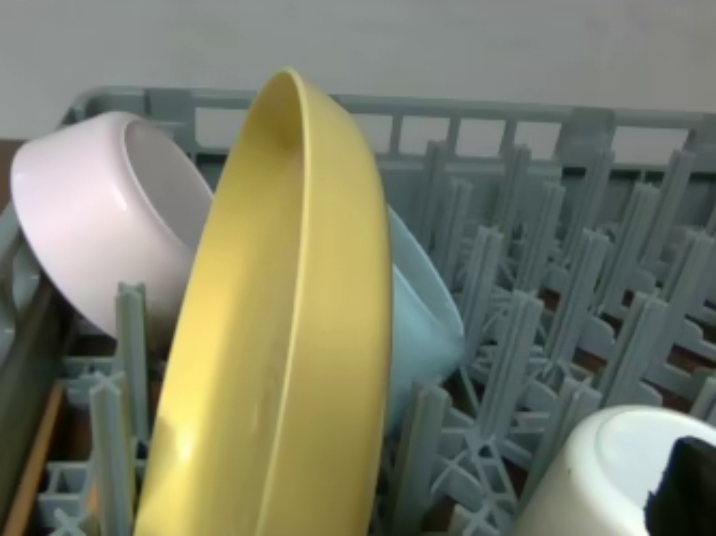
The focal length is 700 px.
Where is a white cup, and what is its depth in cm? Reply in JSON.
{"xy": [106, 181], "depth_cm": 29.6}
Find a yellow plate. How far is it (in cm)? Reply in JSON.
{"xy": [288, 352], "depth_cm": 10.3}
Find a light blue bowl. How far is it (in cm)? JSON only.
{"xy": [429, 341], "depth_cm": 26.5}
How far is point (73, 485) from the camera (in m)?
0.287
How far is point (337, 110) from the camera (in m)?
0.150
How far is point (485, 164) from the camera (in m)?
0.480
